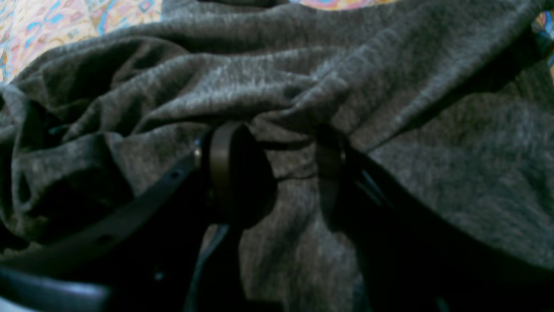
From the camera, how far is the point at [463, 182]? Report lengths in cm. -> 11.4 centimeters
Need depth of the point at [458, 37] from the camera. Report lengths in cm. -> 13.0 centimeters
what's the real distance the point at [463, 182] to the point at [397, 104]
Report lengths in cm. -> 5.0 centimeters
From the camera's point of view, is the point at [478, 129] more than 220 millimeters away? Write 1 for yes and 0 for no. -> 0
